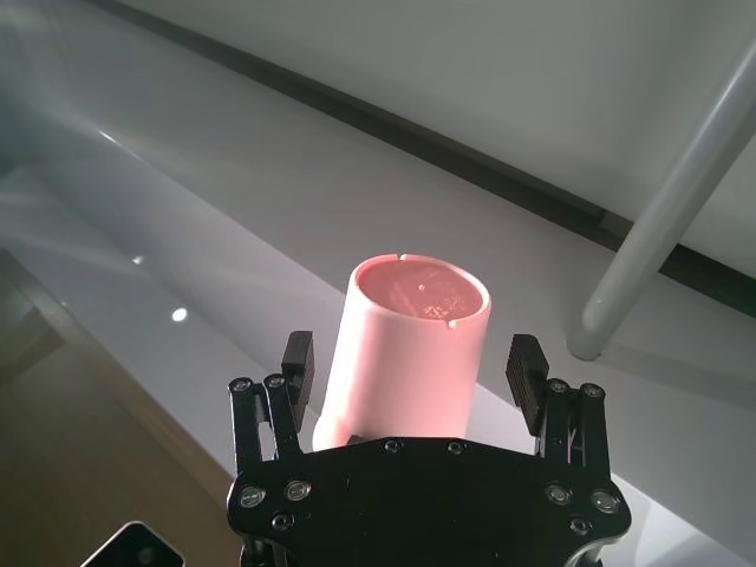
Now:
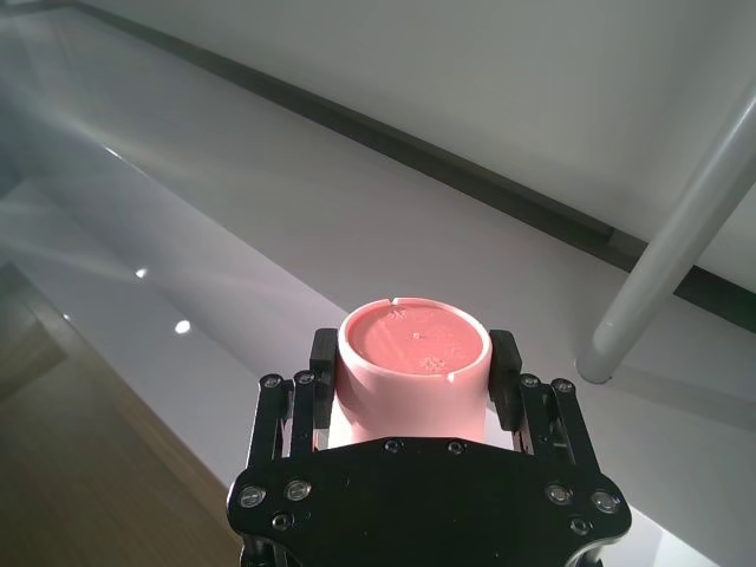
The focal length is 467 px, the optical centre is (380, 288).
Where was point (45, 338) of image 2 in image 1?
[43, 324]
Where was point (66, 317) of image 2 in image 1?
[63, 304]
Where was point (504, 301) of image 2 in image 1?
[497, 282]
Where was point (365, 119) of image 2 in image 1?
[360, 104]
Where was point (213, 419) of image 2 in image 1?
[211, 403]
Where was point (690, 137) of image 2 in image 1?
[678, 119]
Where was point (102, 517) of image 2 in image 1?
[102, 499]
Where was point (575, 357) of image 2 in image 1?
[566, 335]
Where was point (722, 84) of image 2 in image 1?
[709, 66]
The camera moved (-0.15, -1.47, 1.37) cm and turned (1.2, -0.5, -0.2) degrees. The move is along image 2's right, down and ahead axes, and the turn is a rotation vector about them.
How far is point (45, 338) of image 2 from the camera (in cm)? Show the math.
In image 1: (43, 324)
Lens distortion: small
With the camera's turn undone = (43, 324) rotated by (-1.2, 0.5, 0.2) degrees = (48, 332)
Disparity in y = 332 - 338 = -6 px, too small to triangulate
Depth by eye ≈ 135.9 cm
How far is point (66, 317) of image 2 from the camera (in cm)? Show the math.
In image 1: (63, 304)
Lens distortion: small
With the camera's turn undone = (63, 304) rotated by (-1.2, 0.5, 0.2) degrees = (69, 313)
Disparity in y = 313 - 317 = -4 px, too small to triangulate
Depth by eye ≈ 138.2 cm
